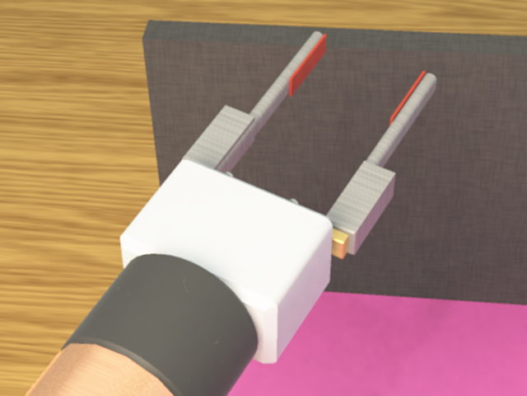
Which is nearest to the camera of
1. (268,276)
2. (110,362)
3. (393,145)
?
(110,362)

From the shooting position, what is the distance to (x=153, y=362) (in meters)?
0.58

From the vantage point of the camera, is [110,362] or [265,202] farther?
[265,202]

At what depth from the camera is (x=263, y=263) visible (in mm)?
621

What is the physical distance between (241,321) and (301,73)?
0.17m

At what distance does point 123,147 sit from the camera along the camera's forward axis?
6.921ft

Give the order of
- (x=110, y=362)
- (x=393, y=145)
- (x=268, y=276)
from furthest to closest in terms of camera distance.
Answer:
(x=393, y=145) > (x=268, y=276) > (x=110, y=362)

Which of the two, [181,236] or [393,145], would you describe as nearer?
[181,236]

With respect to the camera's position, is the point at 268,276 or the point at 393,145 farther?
the point at 393,145

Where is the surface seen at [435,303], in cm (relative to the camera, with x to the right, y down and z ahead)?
(11.6, 7.1, 97.1)

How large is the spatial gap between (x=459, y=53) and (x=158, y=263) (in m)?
0.30

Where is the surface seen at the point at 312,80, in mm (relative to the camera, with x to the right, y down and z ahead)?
(30, -71, 867)

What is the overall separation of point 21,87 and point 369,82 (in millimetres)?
1445

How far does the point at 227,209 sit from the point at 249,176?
0.28 m

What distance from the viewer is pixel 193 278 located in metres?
0.60

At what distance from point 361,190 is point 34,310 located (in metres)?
1.25

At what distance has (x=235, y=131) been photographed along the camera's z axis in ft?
2.28

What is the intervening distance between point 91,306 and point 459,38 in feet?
3.59

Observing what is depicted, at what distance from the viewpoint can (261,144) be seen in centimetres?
90.6

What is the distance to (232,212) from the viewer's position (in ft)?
2.10

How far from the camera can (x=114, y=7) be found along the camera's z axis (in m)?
2.39

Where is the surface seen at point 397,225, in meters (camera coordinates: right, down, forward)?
(0.087, 0.018, 0.934)

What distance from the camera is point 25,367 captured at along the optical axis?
1788 mm
